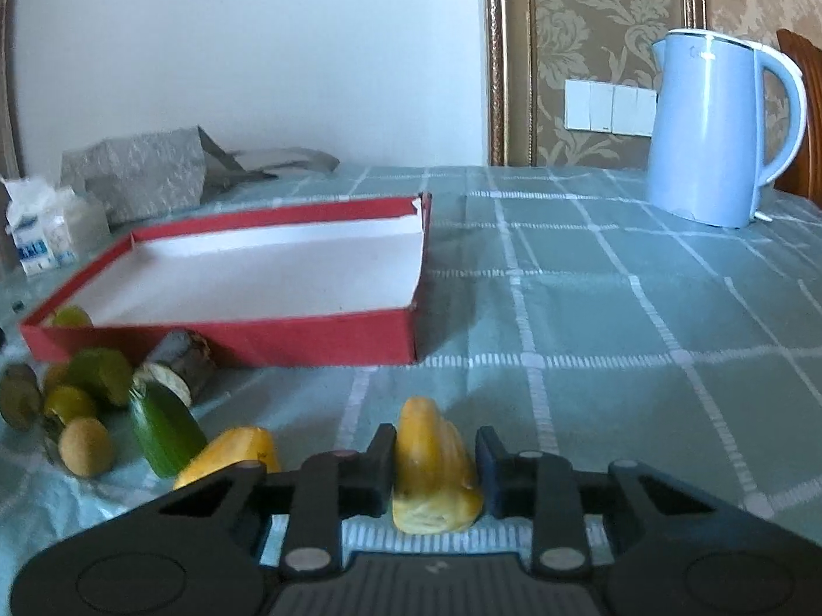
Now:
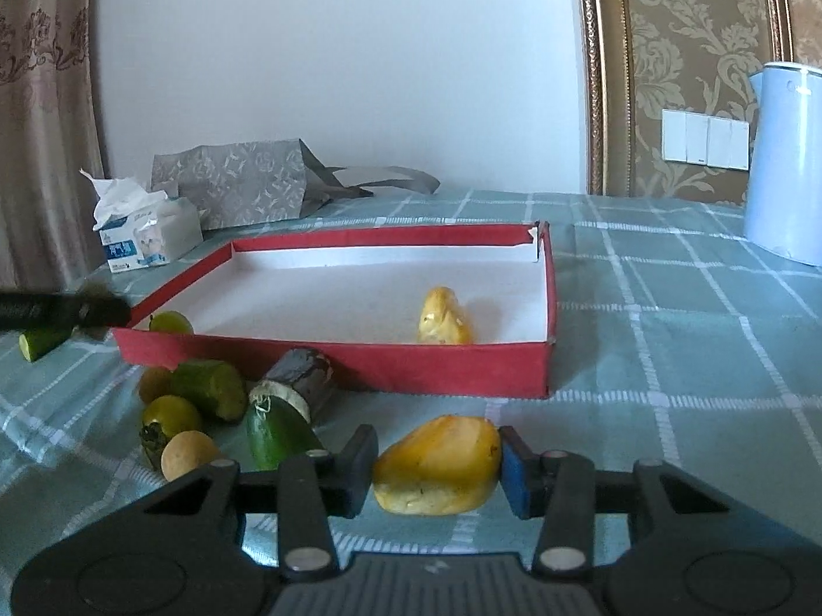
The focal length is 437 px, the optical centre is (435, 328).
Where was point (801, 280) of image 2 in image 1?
[703, 240]
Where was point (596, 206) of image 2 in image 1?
[493, 176]
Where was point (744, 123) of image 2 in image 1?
[651, 91]
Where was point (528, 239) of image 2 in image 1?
[413, 210]
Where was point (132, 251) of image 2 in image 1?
[42, 250]
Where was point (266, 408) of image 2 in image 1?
[141, 393]
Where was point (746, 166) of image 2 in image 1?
[651, 132]
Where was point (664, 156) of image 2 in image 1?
[567, 124]
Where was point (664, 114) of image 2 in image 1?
[567, 83]
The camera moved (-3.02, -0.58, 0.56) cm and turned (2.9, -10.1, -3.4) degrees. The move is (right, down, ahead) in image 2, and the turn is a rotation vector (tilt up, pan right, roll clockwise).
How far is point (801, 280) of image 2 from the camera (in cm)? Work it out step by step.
Same point in image 1: (703, 240)
Lens distortion: too large to triangulate
Estimated depth ≈ 32.6 cm
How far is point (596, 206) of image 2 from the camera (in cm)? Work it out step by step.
Same point in image 1: (493, 176)
Lens distortion: too large to triangulate
Estimated depth ≈ 57.4 cm
